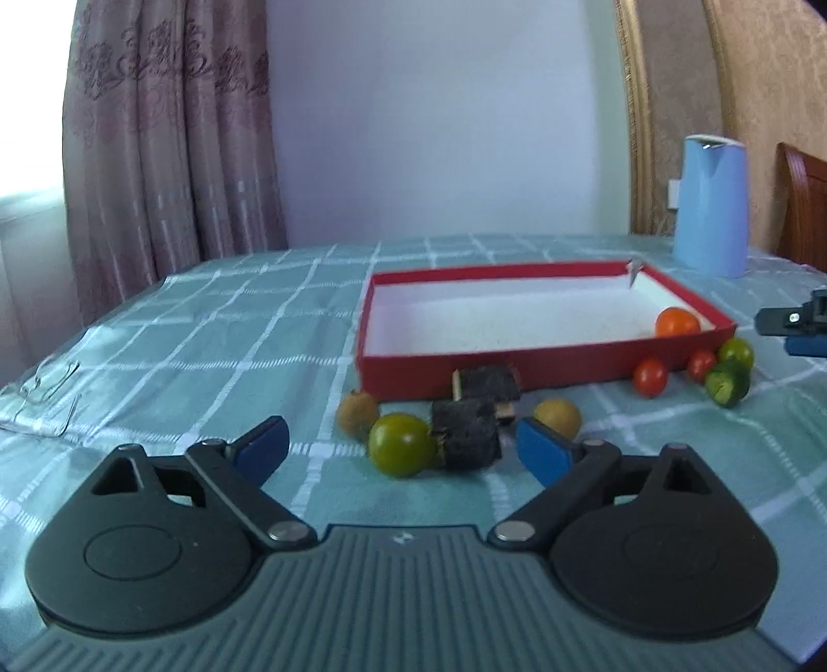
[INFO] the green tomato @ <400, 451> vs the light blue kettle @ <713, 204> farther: the light blue kettle
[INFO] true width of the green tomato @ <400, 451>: 3.2 cm
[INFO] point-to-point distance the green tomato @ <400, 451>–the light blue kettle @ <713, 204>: 60.7 cm
